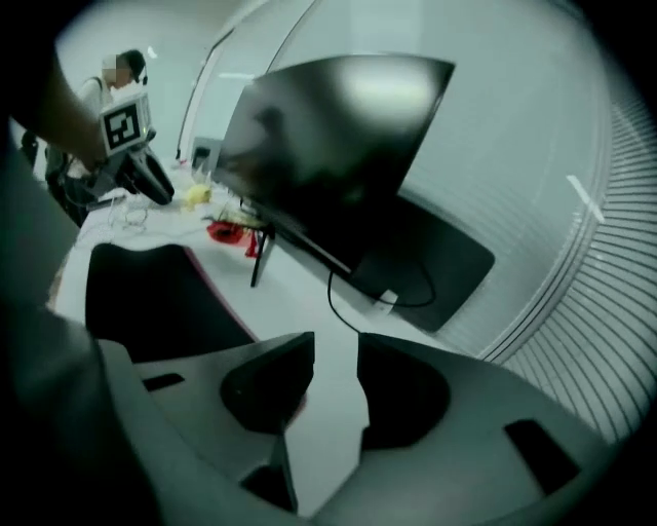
how far away is the spot at 357,170 from the camera in this shot
(Unit: cm)
About 20.4 centimeters
The spot at 373,255 vs the spot at 283,253, which is nearer the lens?
The spot at 373,255
In this image, is the spot at 428,213 over 10 centimeters away from the camera? True or false?
True
I'd like the distance from the camera to the spot at 327,182. (Unit: cm)
About 23.4 centimeters
